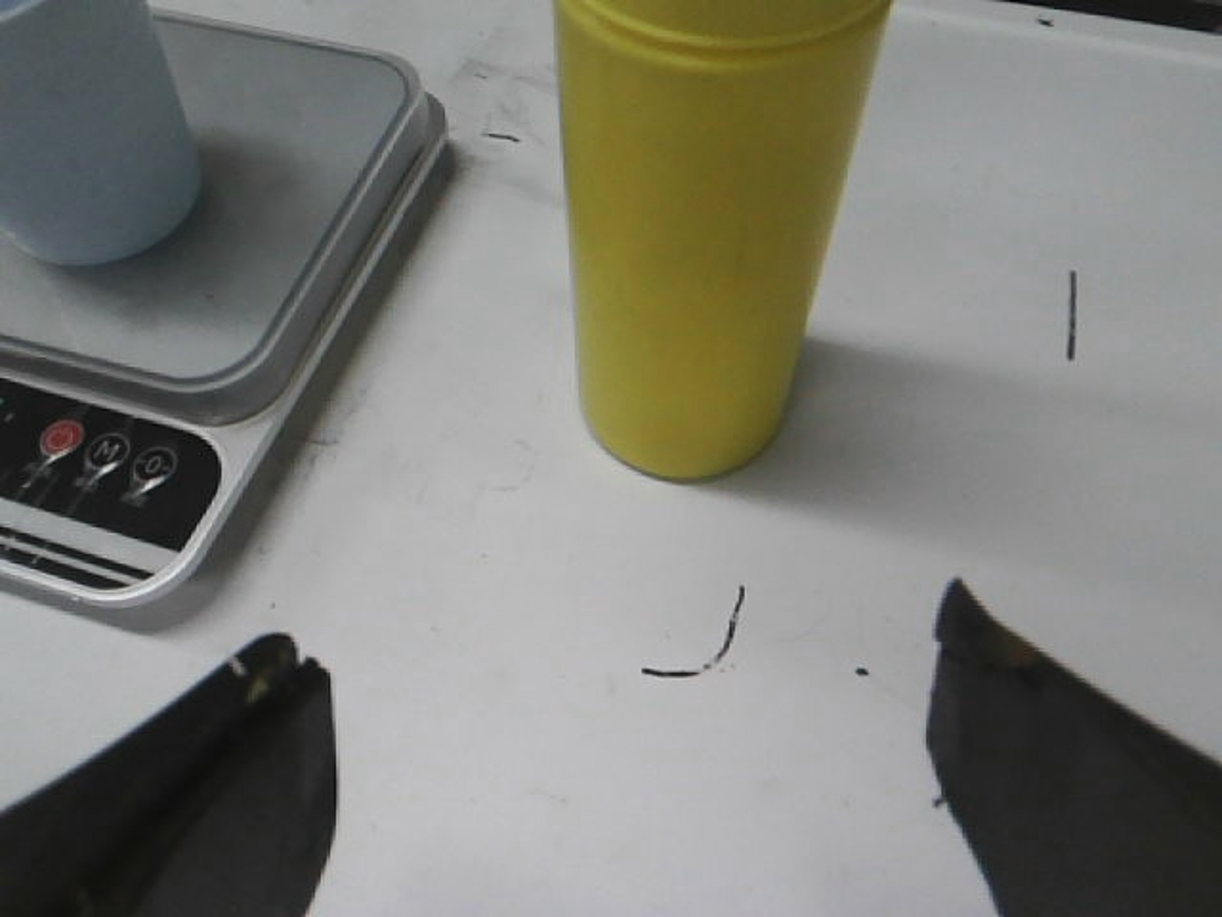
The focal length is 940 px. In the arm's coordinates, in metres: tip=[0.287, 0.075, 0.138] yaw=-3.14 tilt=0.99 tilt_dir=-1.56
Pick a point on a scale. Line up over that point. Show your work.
Scale: pixel (155, 367)
Spot straight below the gripper: (638, 894)
Error right in the picture: about -0.128 m
Error up in the picture: about 0.124 m
Picture right, in the arm's axes = (cos(yaw), sin(yaw)) = (cos(-3.14), sin(-3.14)) = (-1.000, -0.002)
Picture up, in the arm's axes = (-sin(yaw), cos(yaw)) = (0.002, -1.000)
Move = error right * picture right + error up * picture up = -0.128 * (-1.000, -0.002) + 0.124 * (0.002, -1.000) = (0.128, -0.124) m
Goal = tip + move = (0.287, 0.075) + (0.128, -0.124) = (0.415, -0.049) m
Length of the move = sqrt(0.128^2 + (-0.124)^2) = 0.178 m
Lined up to begin with (within 0.02 m)? 0.178 >= 0.02, so no
